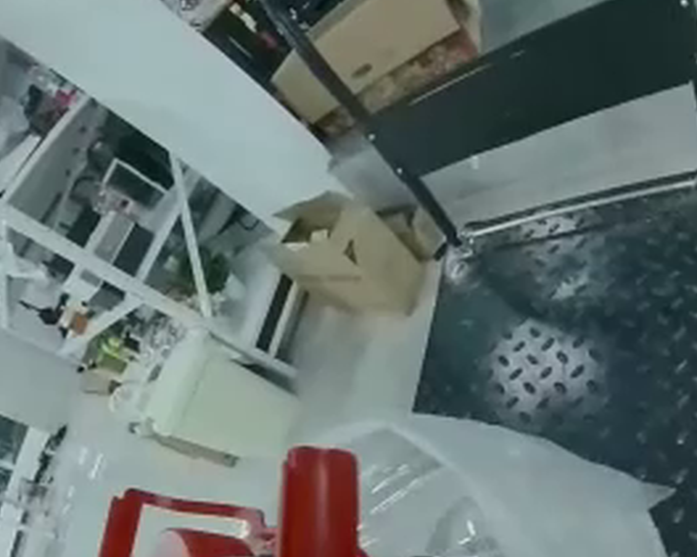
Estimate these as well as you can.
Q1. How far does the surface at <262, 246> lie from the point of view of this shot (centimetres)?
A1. 123.2 cm

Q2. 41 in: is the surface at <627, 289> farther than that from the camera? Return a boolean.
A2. false

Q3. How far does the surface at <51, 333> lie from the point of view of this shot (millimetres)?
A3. 4734 mm

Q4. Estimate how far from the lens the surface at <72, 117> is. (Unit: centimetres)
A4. 102.0 cm

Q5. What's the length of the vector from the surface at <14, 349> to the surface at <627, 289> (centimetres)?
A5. 610.3 cm

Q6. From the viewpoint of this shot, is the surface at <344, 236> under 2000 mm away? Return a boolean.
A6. true

